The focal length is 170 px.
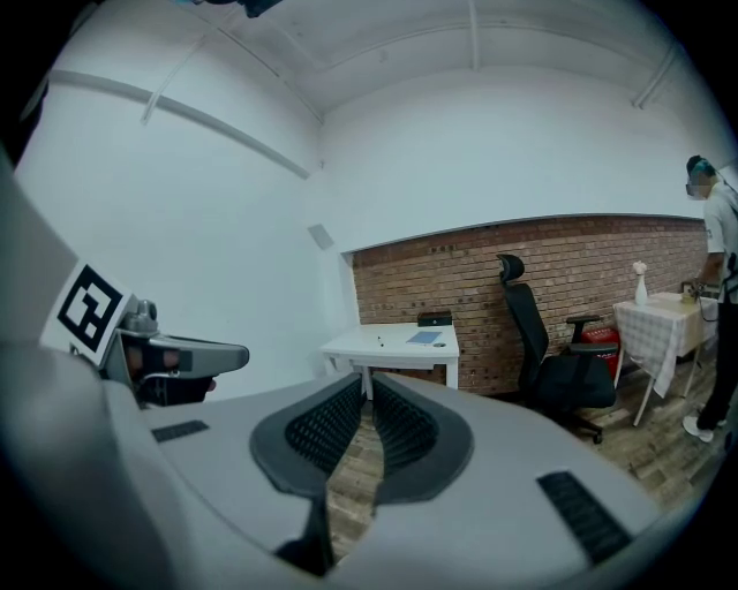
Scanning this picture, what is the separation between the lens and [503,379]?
109.2 centimetres

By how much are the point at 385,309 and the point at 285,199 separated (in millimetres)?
1193

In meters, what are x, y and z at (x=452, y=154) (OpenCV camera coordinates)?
(0.639, -1.009, 1.039)

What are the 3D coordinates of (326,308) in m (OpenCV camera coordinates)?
(-0.346, 0.162, 1.463)

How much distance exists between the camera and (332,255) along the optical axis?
1.44 meters

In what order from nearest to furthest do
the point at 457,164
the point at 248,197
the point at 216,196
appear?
1. the point at 216,196
2. the point at 248,197
3. the point at 457,164

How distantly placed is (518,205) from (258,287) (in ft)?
5.74

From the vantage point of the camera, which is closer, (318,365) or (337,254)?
(318,365)

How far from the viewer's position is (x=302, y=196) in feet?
4.34

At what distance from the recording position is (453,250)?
1.24 m

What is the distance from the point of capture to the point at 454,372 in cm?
75.5

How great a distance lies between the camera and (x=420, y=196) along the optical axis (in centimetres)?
116.9

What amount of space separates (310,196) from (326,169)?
37.0 cm

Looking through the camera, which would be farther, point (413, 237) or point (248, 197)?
point (413, 237)

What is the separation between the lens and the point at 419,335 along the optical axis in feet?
3.37

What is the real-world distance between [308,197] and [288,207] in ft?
0.91

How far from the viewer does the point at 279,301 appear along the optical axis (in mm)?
1053
